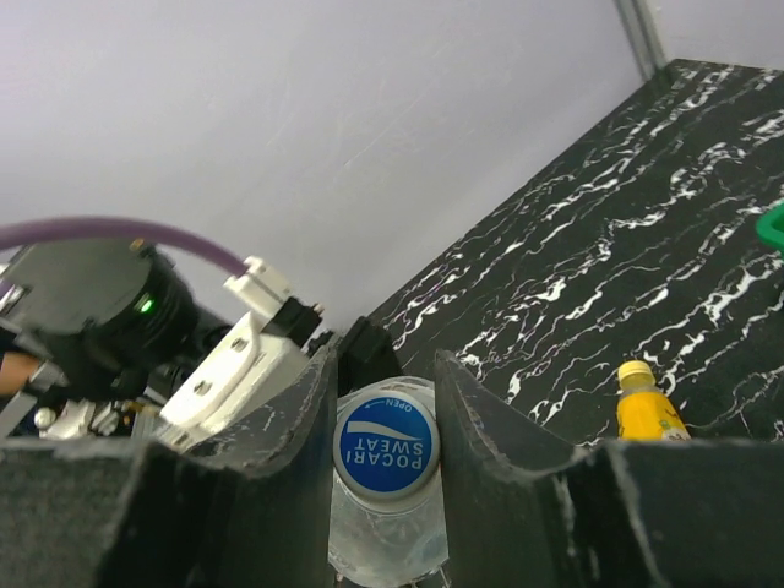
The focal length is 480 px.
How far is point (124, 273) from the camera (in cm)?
20.0
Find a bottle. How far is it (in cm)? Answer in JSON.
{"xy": [649, 417], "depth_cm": 40.7}
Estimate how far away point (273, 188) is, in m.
0.75
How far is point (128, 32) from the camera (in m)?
0.60
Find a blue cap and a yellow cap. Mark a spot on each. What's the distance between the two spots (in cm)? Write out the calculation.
Blue cap: pixel (385, 447), depth ≈ 11.8 cm
Yellow cap: pixel (632, 368), depth ≈ 46.5 cm
Offset across the image ≈ 23.5 cm
Depth offset = 46.5 − 11.8 = 34.7 cm
Total distance = √(offset across the image² + depth offset²) = √(23.5² + 34.7²) = 41.9 cm
